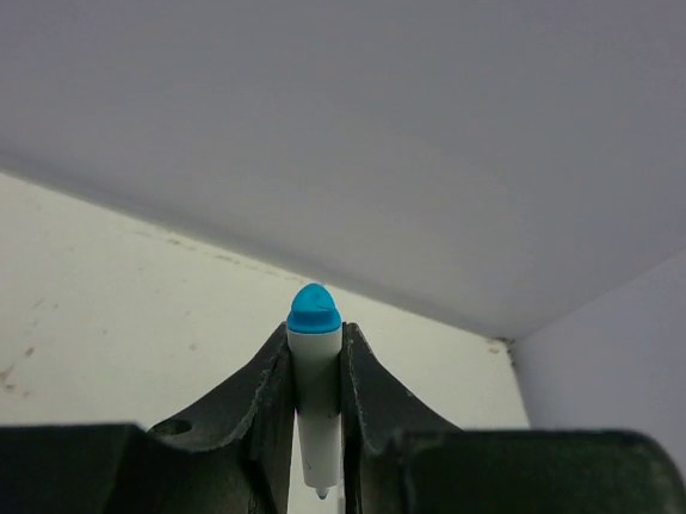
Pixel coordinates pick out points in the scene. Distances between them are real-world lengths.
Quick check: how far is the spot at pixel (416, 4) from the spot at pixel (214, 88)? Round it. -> 23 centimeters
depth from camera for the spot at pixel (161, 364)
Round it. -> 52 centimeters
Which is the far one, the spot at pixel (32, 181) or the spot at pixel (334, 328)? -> the spot at pixel (32, 181)
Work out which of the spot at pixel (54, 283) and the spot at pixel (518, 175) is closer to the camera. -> the spot at pixel (54, 283)
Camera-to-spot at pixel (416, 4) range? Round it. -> 44 centimeters
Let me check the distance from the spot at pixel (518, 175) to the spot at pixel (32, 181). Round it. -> 62 centimeters
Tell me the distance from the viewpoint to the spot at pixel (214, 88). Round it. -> 50 centimeters
